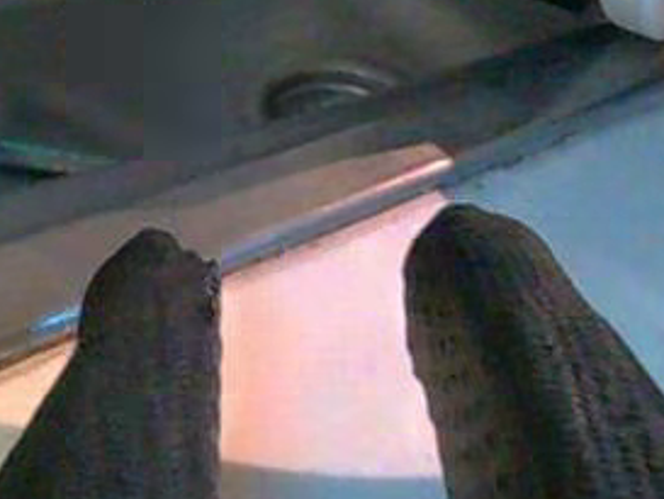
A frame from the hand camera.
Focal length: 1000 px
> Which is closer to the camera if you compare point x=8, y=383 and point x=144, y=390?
Point x=144, y=390
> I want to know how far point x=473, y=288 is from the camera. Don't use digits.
Eighty-five millimetres
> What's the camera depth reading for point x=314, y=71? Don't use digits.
Five hundred eleven millimetres
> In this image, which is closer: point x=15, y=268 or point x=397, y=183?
Point x=15, y=268
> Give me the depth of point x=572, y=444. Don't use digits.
Sixty-eight millimetres
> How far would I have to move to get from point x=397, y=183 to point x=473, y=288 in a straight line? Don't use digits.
Eighty-four millimetres
